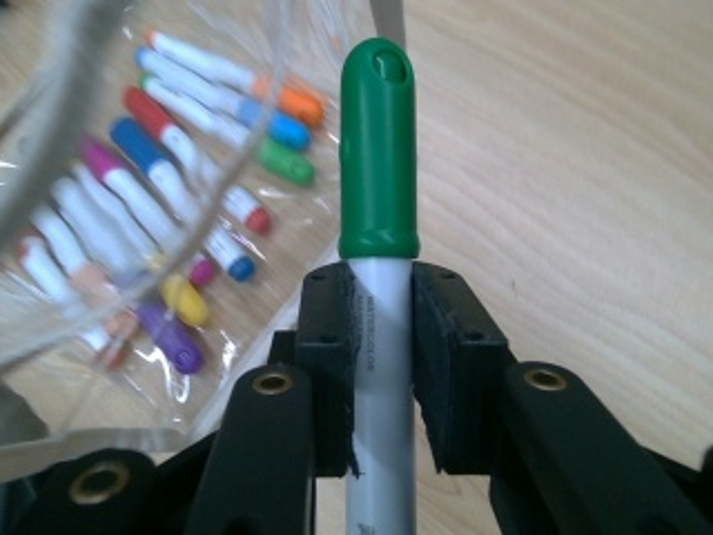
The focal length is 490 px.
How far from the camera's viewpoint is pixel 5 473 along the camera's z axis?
13.8cm

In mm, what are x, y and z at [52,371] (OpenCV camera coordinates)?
(-171, 58, 263)

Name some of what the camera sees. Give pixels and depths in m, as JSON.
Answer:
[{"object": "green cap", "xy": [375, 157], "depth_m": 0.109}]

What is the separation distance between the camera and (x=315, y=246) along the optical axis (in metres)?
0.274

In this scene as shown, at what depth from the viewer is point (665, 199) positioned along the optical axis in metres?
0.270

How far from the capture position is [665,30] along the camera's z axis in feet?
0.983

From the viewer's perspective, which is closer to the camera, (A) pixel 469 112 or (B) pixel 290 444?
(B) pixel 290 444

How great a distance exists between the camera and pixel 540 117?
28.8 cm

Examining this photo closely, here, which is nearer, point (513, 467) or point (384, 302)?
point (513, 467)

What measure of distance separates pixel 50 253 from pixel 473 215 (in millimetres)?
243

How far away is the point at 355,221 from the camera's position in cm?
11.0

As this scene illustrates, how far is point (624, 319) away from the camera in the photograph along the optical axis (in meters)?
0.253

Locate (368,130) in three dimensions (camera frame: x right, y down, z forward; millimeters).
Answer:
(3, -31, 110)

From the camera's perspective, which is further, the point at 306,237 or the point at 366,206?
the point at 306,237

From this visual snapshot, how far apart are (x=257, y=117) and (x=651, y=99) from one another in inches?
9.09

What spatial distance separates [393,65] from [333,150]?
0.608 ft

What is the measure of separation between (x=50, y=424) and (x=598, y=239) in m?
0.313

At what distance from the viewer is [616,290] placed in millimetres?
257
